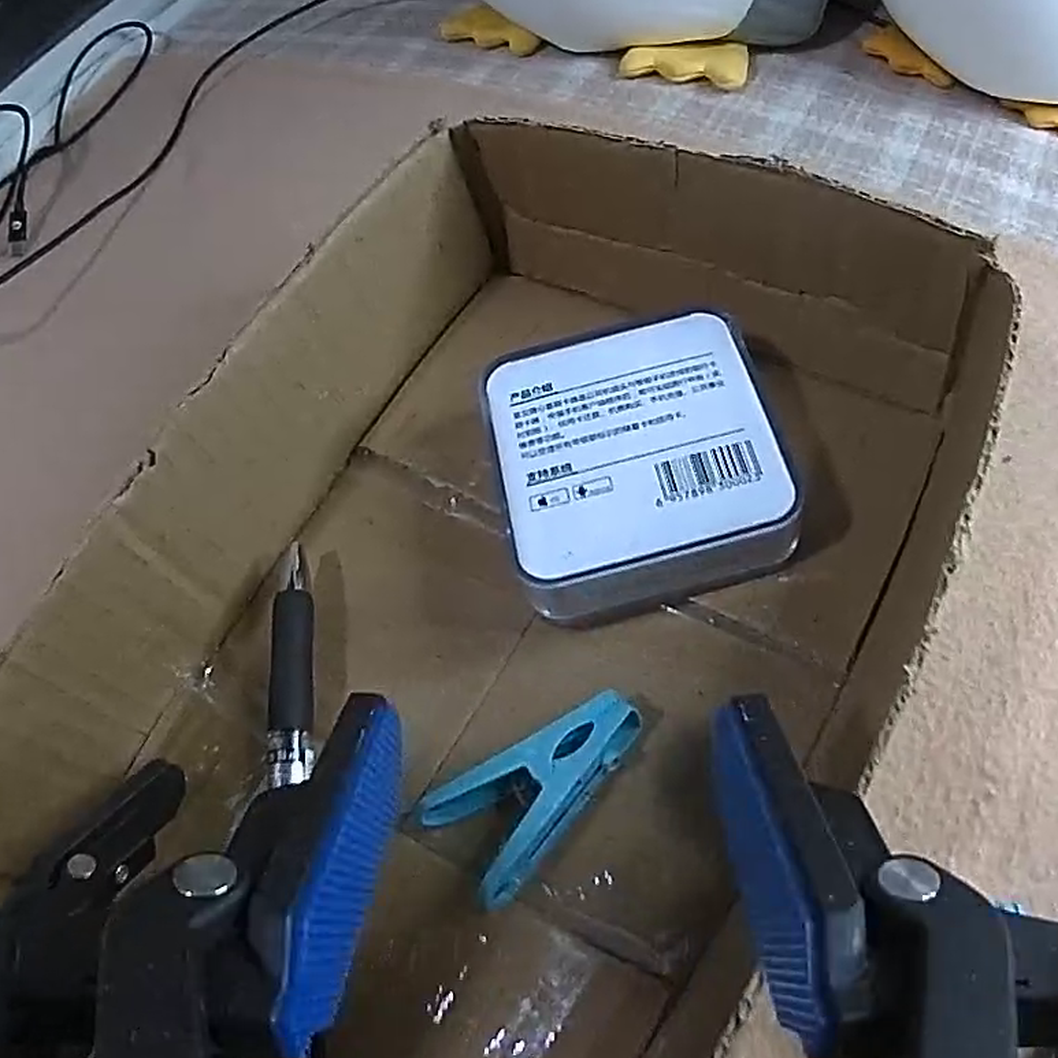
Q: Relative position in the image: is the blue clothes clip seen at [548, 802] right or left of the box seen at [111, 561]?
A) right
B) left
A: A
Q: left or right: which way does the white boxed case seen at [639, 459] go to reach the black pen seen at [290, 656]?
A) left
B) right
A: A
Q: If the gripper fingers can only open to 20 centimeters, is the white boxed case seen at [639, 459] narrow enough to fit between them?
A) No
B) Yes
A: B
Q: To get to the white boxed case seen at [639, 459], what vertical direction in the photo does the black pen seen at [290, 656] need to move in?
A) up
B) down
A: A
